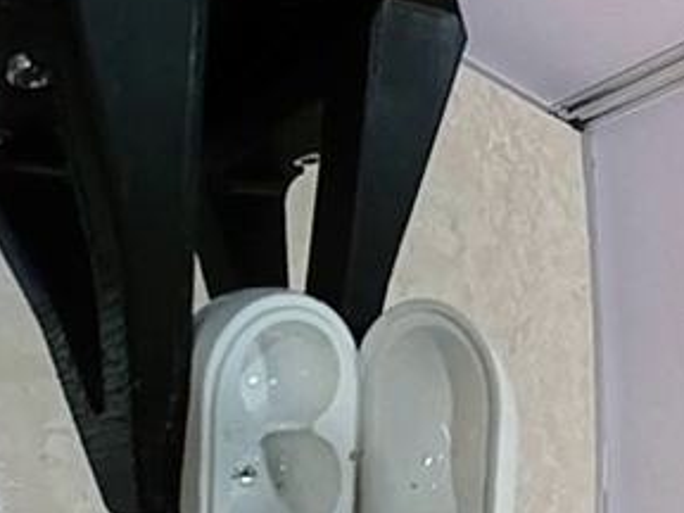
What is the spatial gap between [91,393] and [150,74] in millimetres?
45

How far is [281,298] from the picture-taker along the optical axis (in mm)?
101

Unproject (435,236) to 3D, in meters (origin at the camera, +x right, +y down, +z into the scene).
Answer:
(0.076, -0.016, 0.655)

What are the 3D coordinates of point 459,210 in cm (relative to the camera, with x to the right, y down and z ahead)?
(9.9, -3.8, 68.2)

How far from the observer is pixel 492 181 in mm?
722

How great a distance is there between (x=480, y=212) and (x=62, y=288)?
60.8 cm

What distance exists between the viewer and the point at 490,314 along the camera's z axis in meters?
0.67

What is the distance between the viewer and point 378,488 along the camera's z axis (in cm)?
10.5

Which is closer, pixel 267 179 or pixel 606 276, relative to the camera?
pixel 267 179

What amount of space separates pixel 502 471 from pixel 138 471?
1.79 inches

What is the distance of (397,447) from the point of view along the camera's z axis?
104 millimetres

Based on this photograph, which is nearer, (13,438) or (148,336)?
(148,336)

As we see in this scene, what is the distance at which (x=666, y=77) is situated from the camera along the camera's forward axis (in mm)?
800

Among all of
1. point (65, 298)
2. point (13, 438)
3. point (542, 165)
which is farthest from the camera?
point (542, 165)

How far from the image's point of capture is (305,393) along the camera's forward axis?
0.339 feet

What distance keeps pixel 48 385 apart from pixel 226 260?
31.8 cm

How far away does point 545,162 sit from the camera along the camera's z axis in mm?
787

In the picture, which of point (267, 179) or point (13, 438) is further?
point (13, 438)

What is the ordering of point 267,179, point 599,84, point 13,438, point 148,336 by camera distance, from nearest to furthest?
point 148,336, point 267,179, point 13,438, point 599,84

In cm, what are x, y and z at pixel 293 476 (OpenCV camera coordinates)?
(-0.6, 2.9, 10.3)

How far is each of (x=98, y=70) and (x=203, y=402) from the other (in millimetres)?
42

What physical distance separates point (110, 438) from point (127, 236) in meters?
0.03

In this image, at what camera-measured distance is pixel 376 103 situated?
0.12 meters
